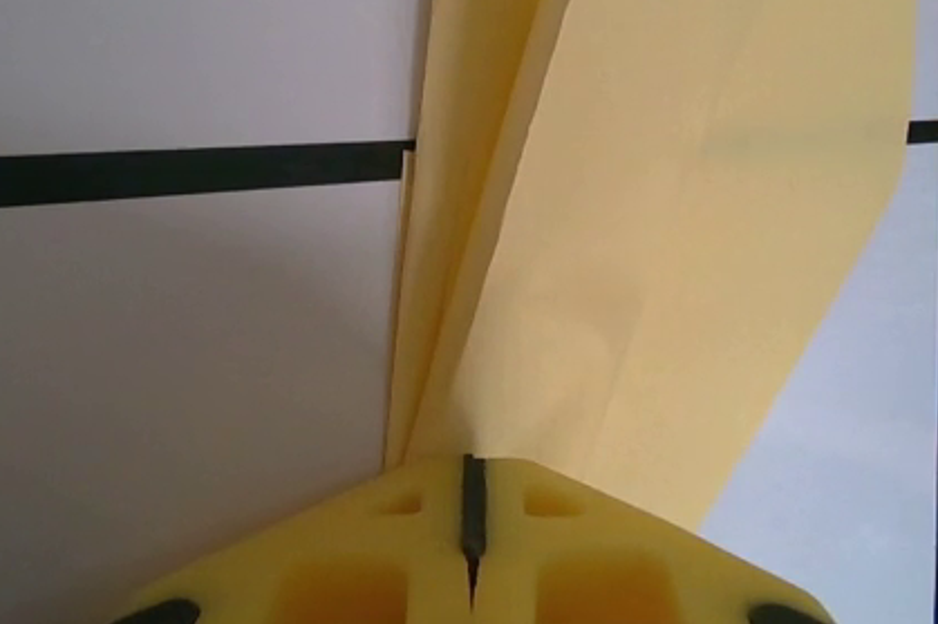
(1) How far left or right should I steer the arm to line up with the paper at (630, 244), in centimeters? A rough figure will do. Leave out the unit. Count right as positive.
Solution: 2
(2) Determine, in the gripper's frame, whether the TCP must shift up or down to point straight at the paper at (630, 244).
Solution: up
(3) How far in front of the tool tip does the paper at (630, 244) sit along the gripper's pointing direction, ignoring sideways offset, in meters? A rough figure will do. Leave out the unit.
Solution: 0.02
